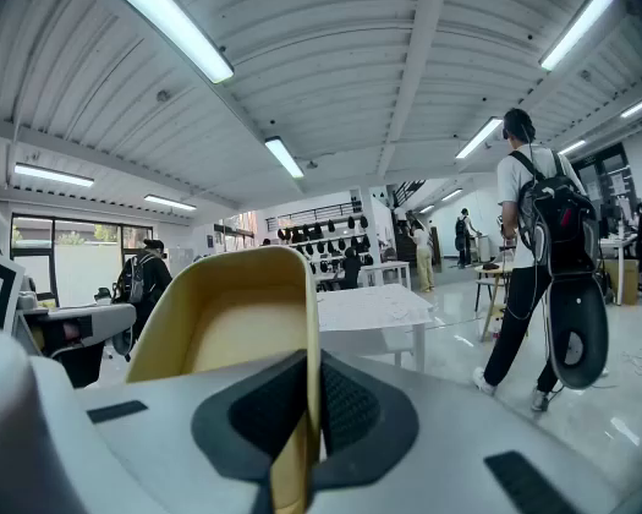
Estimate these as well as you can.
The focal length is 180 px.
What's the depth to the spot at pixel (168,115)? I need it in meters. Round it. The depth is 1.43 meters.
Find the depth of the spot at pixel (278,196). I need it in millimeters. I'd say 4708 millimeters.
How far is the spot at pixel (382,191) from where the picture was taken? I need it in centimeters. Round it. I'd say 567 centimeters.
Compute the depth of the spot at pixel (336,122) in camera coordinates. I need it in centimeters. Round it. The depth is 234 centimeters.
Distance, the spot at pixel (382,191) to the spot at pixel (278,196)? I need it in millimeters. Around 3294 millimeters.
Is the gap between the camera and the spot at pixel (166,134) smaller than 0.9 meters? No
